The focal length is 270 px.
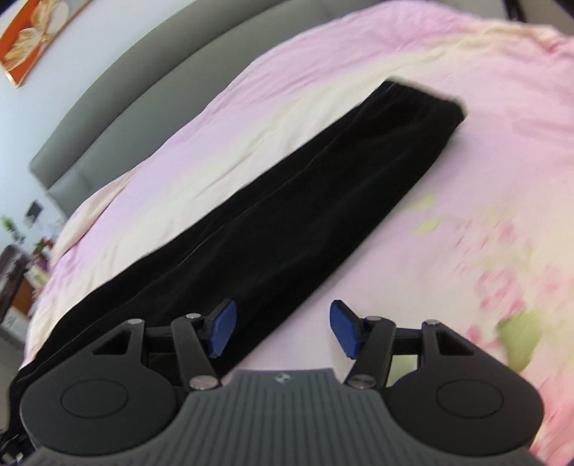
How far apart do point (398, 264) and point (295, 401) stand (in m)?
0.170

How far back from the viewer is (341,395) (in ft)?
0.168

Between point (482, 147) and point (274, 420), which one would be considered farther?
point (482, 147)

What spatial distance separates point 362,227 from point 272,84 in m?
0.577

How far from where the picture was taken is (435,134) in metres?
0.233

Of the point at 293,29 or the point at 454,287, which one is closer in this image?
the point at 454,287

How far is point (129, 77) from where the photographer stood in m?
0.854

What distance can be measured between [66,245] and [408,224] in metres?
1.103

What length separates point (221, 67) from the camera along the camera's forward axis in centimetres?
88.0

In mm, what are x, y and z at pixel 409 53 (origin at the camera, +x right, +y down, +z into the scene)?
(280, -423, 451)

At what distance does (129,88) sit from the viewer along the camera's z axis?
2.882 ft

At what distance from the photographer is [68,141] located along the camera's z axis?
914mm

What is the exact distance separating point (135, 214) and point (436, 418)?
0.667 meters

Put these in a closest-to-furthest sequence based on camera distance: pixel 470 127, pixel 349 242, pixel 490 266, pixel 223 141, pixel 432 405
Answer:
pixel 432 405 → pixel 490 266 → pixel 349 242 → pixel 470 127 → pixel 223 141

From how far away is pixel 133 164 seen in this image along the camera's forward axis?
997mm

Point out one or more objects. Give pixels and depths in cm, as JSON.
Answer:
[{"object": "pink bedsheet", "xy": [481, 173], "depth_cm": 20.8}]

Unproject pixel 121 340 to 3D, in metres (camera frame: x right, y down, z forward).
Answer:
(-0.058, 0.036, 0.075)

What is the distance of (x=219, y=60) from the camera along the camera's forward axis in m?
0.868
